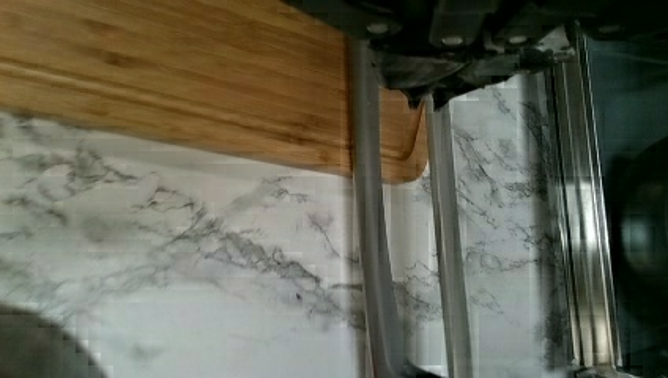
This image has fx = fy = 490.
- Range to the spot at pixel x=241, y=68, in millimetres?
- about 297 millimetres
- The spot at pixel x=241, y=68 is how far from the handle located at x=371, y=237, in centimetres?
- about 13.1 centimetres
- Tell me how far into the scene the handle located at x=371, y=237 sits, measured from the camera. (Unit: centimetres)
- about 30.3 centimetres
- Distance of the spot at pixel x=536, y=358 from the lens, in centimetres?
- about 39.5 centimetres
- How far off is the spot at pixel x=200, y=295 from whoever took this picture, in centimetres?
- about 28.9 centimetres
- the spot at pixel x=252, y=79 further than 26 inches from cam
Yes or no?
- no
